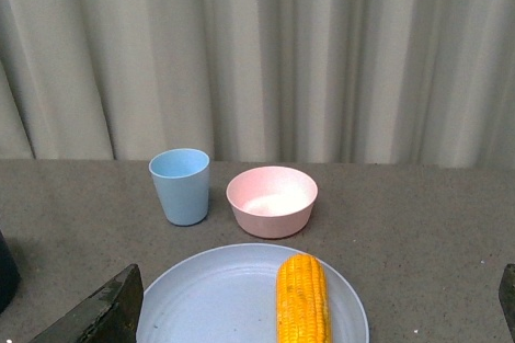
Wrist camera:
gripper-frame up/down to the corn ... Down 22.7 cm
